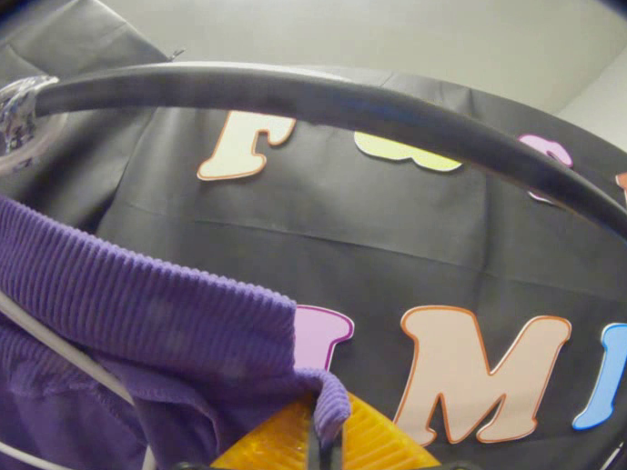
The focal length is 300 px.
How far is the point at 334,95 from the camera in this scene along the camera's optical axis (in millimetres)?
73

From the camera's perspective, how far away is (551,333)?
14.68 inches

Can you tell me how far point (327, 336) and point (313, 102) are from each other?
0.410 m

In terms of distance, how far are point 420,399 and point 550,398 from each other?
0.974 ft

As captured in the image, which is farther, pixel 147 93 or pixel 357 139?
pixel 357 139

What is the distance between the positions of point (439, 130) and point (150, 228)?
613mm

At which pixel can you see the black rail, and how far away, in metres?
(336, 112), 0.076 metres

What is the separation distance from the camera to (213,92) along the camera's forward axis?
2.89 inches

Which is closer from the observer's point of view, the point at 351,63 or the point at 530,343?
the point at 530,343

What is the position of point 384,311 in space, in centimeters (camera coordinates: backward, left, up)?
(-42.7, -11.0, -13.3)

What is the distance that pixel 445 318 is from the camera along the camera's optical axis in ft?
1.269

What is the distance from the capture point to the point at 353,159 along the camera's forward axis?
56.1 centimetres

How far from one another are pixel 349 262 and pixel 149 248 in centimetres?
40.4

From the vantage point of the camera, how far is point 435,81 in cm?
68.0

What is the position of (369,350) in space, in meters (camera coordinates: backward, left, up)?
(-0.405, -0.086, -0.198)

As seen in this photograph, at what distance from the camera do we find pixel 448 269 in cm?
44.2

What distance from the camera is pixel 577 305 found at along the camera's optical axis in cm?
38.6

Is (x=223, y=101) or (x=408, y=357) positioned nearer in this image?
(x=223, y=101)
